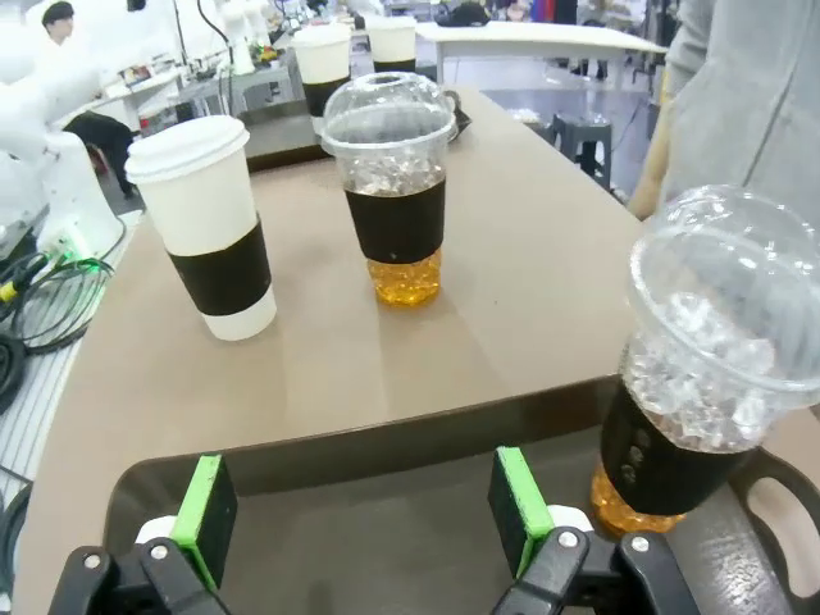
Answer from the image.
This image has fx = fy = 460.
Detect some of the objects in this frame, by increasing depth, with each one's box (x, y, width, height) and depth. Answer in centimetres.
1. clear plastic cup: [593, 186, 227, 344]; 12.5 cm
2. dark brown tray: [105, 381, 687, 234]; 23.9 cm
3. white paper cup: [126, 115, 151, 226]; 25.8 cm
4. clear plastic cup: [322, 72, 134, 233]; 27.1 cm
5. white table: [0, 211, 142, 401]; 46.8 cm
6. white paper cup: [292, 24, 59, 109]; 59.0 cm
7. white paper cup: [365, 15, 51, 57]; 68.0 cm
8. dark brown tray: [240, 100, 232, 73]; 72.6 cm
9. white table: [416, 22, 250, 65]; 167.6 cm
10. white table: [54, 68, 127, 64]; 194.8 cm
11. white table: [177, 62, 119, 53]; 206.4 cm
12. gray stool: [552, 114, 60, 78]; 214.3 cm

